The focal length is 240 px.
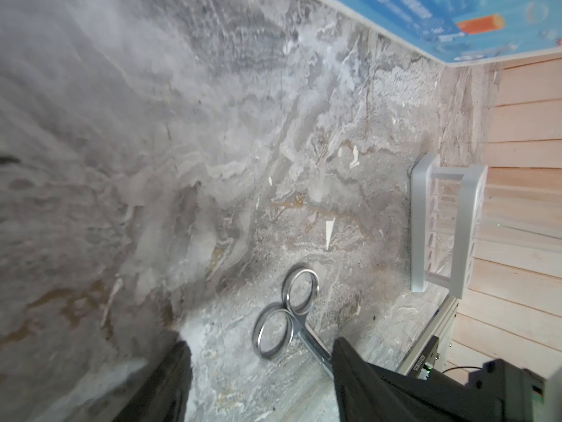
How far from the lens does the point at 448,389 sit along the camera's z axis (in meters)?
0.156

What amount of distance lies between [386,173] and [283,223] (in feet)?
0.397

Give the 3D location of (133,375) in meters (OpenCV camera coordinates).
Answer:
(-0.053, 0.055, 0.079)

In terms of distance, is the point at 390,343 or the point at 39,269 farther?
the point at 390,343

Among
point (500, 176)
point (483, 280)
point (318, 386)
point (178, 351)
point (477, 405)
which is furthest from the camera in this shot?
point (483, 280)

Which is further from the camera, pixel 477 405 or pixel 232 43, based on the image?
pixel 477 405

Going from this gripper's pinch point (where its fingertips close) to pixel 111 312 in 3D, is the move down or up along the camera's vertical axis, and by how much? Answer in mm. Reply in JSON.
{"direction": "up", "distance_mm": 23}

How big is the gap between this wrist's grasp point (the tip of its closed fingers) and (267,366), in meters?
0.050

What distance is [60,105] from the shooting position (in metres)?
0.056

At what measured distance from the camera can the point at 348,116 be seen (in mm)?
149

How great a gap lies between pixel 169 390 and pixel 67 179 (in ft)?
0.212

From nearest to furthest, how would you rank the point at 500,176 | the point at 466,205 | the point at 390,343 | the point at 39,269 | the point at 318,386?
the point at 39,269, the point at 318,386, the point at 466,205, the point at 390,343, the point at 500,176

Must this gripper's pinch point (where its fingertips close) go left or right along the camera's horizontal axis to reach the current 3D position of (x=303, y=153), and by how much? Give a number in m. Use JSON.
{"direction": "right", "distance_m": 0.020}

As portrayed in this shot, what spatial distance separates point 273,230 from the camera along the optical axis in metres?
0.119

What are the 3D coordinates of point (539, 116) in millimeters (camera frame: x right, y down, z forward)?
(506, -174, 520)

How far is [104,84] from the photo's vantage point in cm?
6.2

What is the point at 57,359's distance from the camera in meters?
0.062

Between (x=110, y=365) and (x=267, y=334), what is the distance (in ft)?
0.247

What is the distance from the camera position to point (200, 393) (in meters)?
0.102

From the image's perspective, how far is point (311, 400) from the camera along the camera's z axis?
17.6cm

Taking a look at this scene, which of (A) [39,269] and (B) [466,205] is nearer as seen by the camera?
(A) [39,269]

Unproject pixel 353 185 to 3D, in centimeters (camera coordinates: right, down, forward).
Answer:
(4.8, -1.6, 16.7)

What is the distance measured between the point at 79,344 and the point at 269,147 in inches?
3.76

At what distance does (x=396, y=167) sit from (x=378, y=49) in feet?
0.292

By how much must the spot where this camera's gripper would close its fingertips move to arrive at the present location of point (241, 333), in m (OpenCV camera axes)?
(-0.011, 0.004, 0.022)

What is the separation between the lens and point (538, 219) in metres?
0.538

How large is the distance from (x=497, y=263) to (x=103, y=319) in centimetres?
76.4
